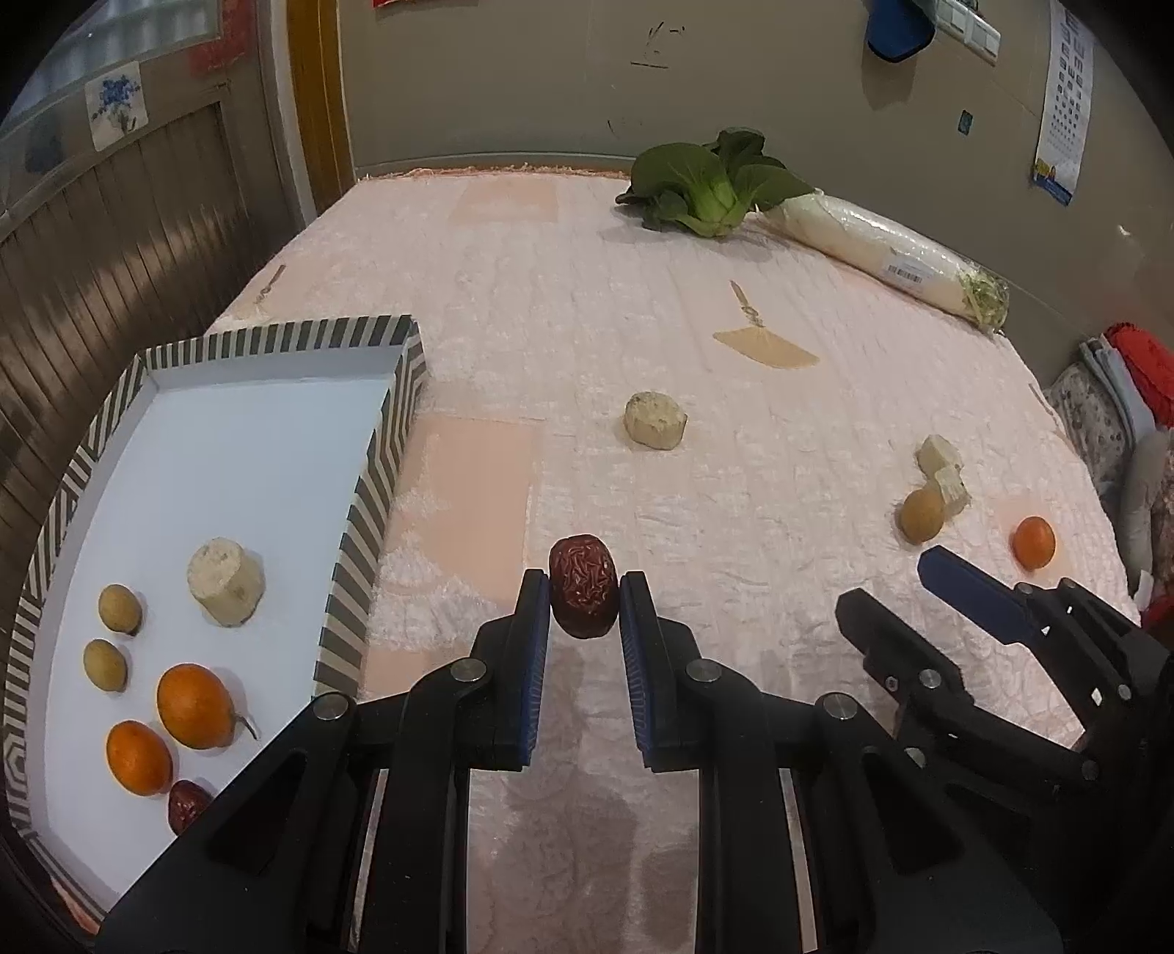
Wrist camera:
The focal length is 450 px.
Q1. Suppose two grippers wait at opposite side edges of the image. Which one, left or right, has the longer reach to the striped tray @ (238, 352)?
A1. right

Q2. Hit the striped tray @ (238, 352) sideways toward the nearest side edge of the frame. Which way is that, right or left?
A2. left

